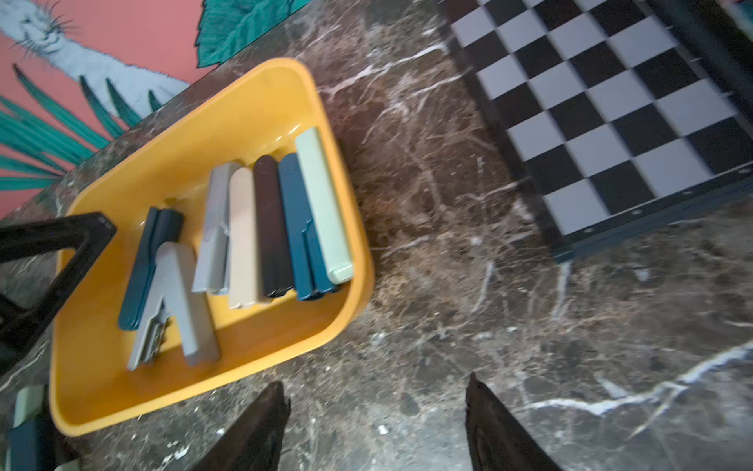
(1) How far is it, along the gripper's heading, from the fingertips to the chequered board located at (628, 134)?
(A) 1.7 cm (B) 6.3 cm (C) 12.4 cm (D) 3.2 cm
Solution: C
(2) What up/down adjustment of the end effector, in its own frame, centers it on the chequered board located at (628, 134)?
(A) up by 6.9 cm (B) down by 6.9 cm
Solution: A
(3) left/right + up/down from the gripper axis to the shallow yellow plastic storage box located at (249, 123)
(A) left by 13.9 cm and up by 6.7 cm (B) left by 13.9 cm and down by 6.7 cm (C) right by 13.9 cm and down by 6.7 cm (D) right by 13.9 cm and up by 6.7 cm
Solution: A
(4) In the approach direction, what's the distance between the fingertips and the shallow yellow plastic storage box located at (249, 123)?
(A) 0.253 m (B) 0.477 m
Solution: A
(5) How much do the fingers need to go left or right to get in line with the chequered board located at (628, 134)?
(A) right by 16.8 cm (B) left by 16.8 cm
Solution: A
